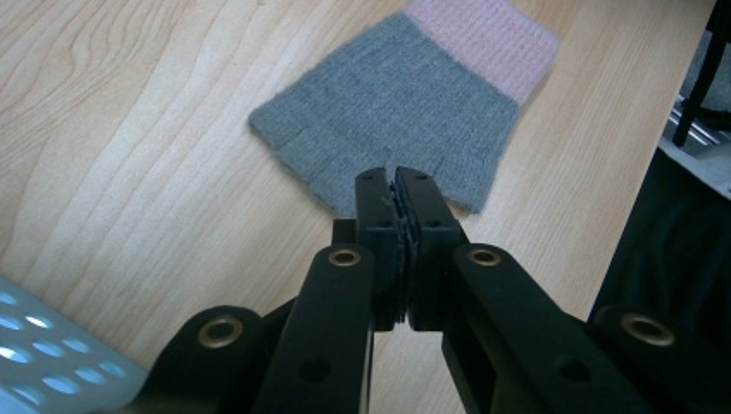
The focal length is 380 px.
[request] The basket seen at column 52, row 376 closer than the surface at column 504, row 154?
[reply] yep
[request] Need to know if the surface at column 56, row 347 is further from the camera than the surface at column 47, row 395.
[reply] yep
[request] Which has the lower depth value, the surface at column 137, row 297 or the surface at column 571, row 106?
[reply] The surface at column 137, row 297, I think.
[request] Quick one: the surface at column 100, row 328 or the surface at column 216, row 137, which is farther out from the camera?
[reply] That's the surface at column 216, row 137.
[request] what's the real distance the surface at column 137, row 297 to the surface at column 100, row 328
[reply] Close to 1.7 centimeters.
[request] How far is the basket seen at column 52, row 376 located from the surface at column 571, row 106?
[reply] I get 26.1 centimeters.
